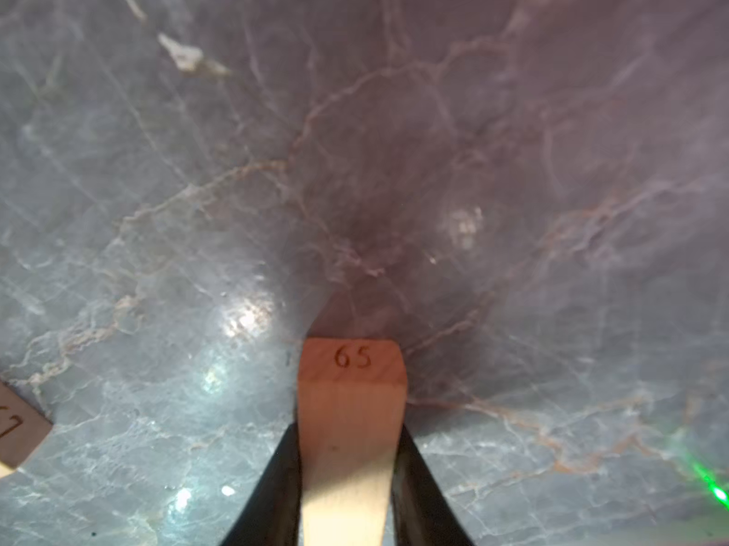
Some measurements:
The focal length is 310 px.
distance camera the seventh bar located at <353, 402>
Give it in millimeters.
71
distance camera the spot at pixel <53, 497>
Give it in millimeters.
109
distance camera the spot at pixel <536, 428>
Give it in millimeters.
98
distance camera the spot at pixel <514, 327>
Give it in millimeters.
80
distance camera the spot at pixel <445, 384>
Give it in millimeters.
89
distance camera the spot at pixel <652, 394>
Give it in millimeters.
93
